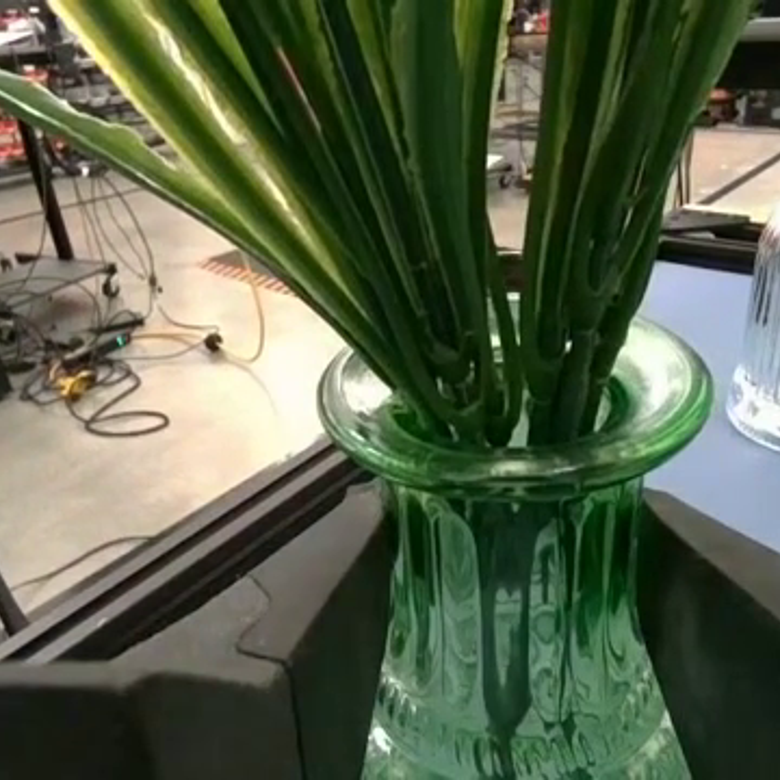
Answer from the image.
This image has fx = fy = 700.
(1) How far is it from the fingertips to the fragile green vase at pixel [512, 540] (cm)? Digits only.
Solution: 2.5
